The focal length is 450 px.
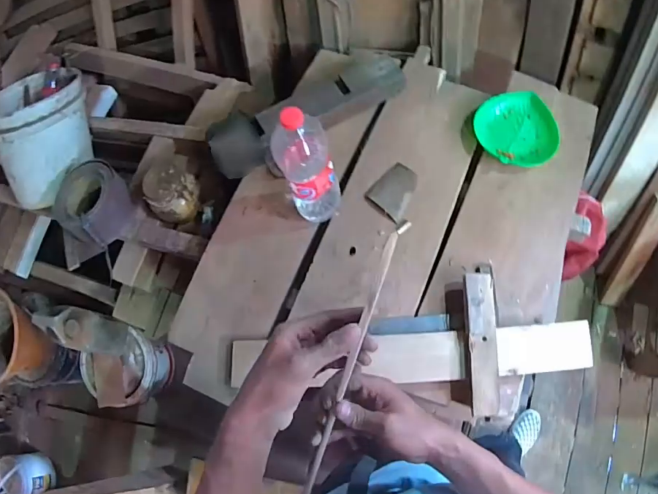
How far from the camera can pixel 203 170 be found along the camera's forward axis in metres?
1.010

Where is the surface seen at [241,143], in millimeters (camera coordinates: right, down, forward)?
(-200, -234, 987)

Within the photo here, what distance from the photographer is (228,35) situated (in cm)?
130.5

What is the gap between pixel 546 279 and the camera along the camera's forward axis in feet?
2.537

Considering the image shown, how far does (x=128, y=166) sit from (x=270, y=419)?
0.925 metres

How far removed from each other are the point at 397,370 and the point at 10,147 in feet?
3.223

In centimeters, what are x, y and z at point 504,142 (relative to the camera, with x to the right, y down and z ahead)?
(35.8, -22.2, 86.6)

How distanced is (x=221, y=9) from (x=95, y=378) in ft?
3.929

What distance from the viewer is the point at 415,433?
383 mm

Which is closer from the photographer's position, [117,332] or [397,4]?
[397,4]

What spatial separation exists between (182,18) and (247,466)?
3.743 ft

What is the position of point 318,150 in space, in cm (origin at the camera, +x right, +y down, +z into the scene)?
(-1.7, -15.2, 70.0)

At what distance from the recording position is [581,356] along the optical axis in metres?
0.704

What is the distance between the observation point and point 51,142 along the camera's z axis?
0.871 meters

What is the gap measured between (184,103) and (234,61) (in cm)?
22.2

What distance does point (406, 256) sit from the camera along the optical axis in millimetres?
837

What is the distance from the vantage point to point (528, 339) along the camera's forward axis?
2.350 feet

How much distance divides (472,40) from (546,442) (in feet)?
3.964

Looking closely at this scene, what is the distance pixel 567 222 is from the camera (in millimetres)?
811
